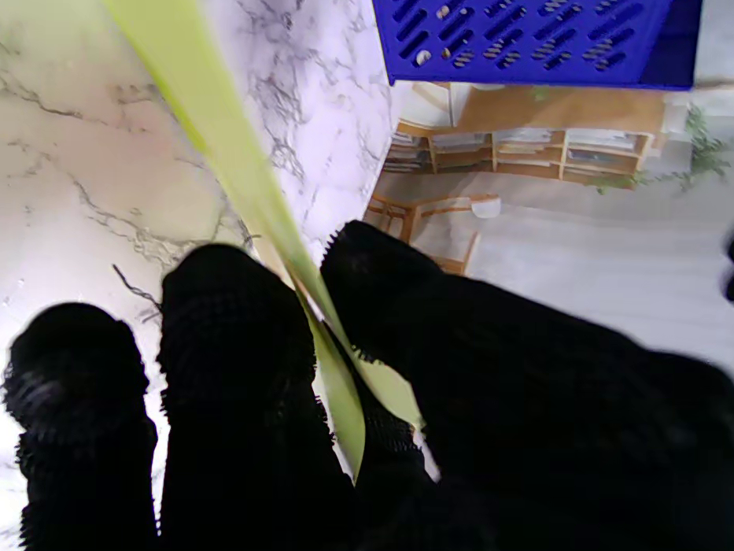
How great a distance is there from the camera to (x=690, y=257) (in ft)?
2.271

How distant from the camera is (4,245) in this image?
6.56 inches

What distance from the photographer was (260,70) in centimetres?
30.8

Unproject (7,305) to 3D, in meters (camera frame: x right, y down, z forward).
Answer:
(-0.161, 0.013, 0.173)

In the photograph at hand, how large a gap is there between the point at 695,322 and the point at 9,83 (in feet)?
2.514

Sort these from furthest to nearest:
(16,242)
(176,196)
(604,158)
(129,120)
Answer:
1. (604,158)
2. (176,196)
3. (129,120)
4. (16,242)

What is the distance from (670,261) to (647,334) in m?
0.132

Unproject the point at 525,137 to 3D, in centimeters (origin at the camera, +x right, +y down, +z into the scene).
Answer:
(29.3, -26.0, 86.0)

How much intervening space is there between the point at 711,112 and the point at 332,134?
0.748 meters

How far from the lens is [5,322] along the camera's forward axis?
6.82 inches

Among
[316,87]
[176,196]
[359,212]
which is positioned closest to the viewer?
[176,196]

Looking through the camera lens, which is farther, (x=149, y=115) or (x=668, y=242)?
(x=668, y=242)

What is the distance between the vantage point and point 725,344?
1.988 ft

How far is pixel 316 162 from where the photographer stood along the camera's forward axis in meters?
0.420

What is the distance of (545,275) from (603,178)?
0.702 ft

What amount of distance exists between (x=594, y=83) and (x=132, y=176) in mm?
467

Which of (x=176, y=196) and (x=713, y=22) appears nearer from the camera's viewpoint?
(x=176, y=196)

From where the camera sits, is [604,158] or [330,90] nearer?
[330,90]

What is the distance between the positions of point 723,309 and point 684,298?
0.140 feet

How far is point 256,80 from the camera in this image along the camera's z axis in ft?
1.003

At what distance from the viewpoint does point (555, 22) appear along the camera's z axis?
1.454 ft

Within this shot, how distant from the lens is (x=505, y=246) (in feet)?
2.622

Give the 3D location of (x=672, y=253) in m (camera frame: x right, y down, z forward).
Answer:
(0.453, -0.032, 0.706)
